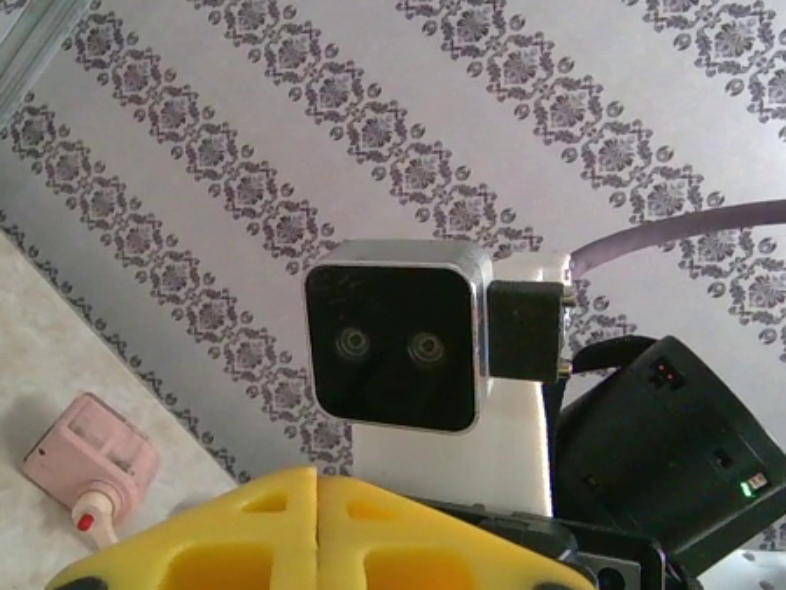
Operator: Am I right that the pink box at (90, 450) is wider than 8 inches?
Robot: No.
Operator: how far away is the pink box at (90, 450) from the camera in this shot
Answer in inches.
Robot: Around 19.5 inches.
